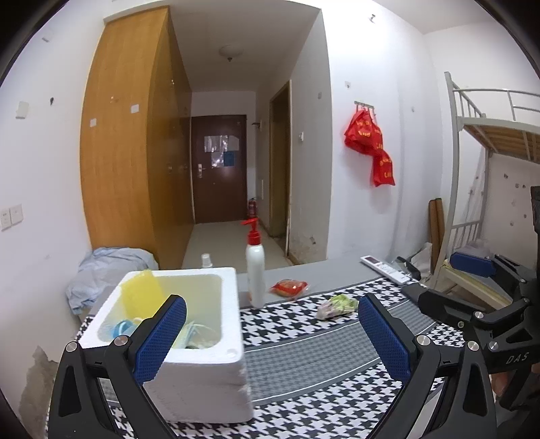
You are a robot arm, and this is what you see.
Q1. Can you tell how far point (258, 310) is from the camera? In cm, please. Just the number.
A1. 44.8

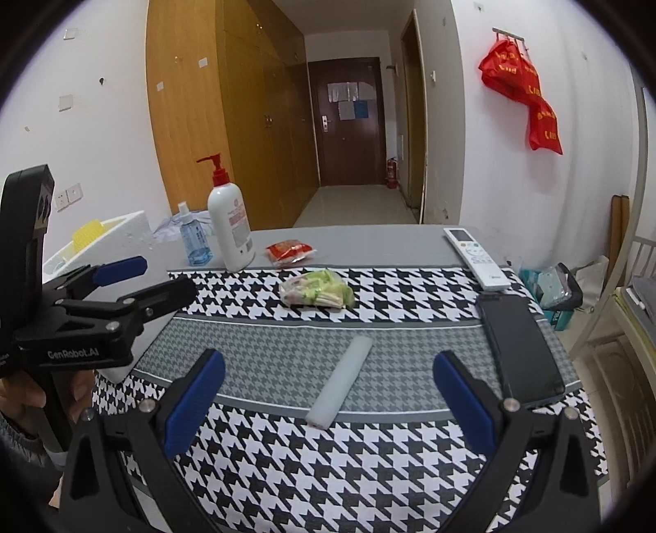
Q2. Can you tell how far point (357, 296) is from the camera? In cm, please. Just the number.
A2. 33.0

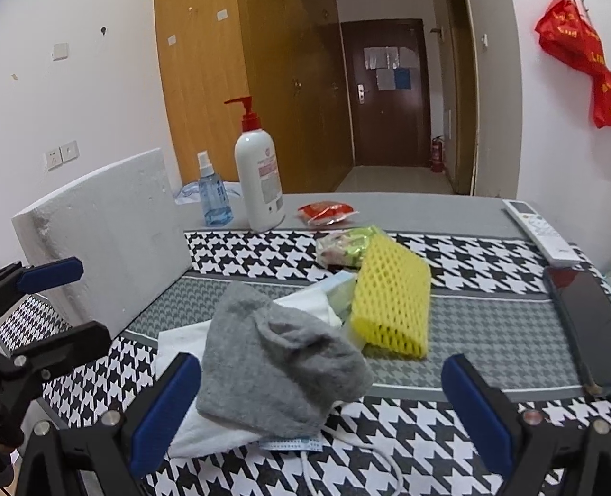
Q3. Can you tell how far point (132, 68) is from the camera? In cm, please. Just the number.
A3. 117.2

